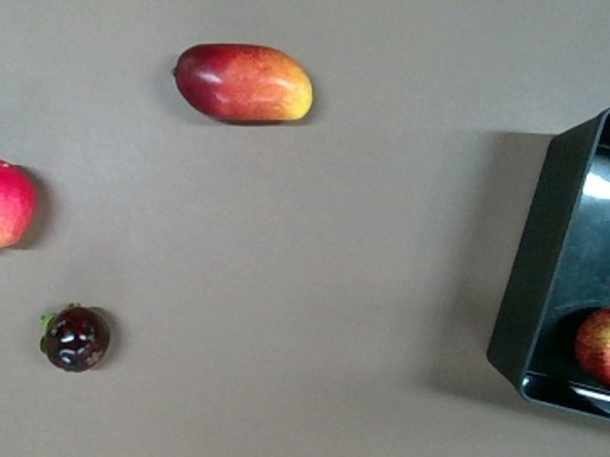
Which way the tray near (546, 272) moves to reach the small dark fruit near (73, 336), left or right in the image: left.
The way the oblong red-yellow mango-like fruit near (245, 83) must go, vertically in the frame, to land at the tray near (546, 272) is down.
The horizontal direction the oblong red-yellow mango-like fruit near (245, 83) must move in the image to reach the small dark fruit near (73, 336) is left.
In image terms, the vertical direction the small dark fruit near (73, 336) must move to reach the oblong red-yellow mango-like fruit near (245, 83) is up.
